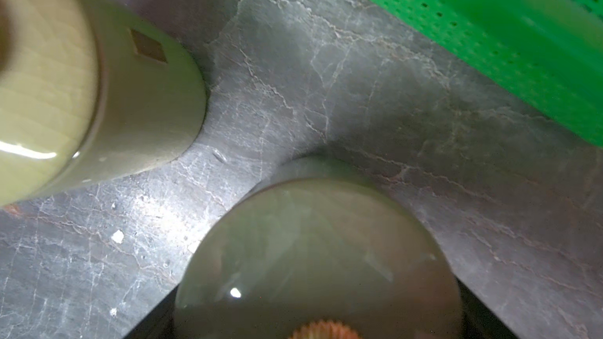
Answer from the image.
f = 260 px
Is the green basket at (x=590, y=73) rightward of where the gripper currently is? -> yes
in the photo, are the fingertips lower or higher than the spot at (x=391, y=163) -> lower
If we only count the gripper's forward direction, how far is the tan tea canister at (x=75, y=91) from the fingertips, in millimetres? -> 10 millimetres
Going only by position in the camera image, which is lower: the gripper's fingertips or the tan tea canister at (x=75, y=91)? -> the gripper's fingertips
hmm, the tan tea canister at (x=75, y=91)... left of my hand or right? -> left
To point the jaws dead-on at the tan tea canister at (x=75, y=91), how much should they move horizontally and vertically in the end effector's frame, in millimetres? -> 69 millimetres left, then 65 millimetres up
